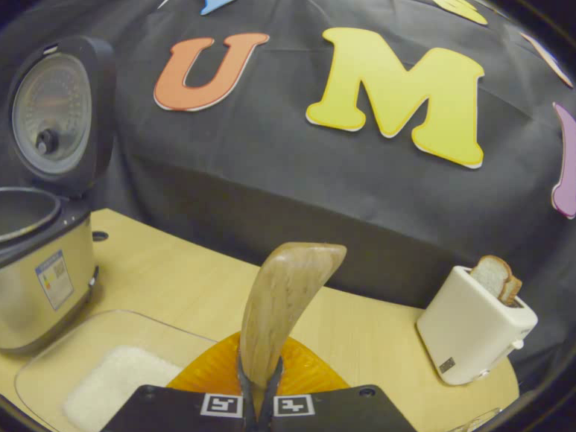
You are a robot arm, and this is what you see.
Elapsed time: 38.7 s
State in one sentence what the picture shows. A gripper holds a wooden handle above a light wood table with an open rice cooker and a toaster on it.
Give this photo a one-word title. Kitchenware
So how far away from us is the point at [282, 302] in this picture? The point at [282, 302] is at a depth of 86 mm.
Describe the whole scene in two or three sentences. A light wood table holds an open rice cooker on the left and a white toaster with bread in it on the right. In the foreground, a black gripper grasps a wooden handle, with an amber-coloured object behind it. Dark fabric hangs behind the table, decorated with large colourful letters.
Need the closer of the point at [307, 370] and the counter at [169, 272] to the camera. Looking at the point at [307, 370] and the counter at [169, 272], the camera sits closer to the point at [307, 370].
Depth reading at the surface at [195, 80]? From the viewpoint of this photo, the surface at [195, 80] is 530 mm away.
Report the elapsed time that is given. The elapsed time is 38.7 s.
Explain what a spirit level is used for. A spirit level is used to check whether a surface is perfectly horizontal or vertical.
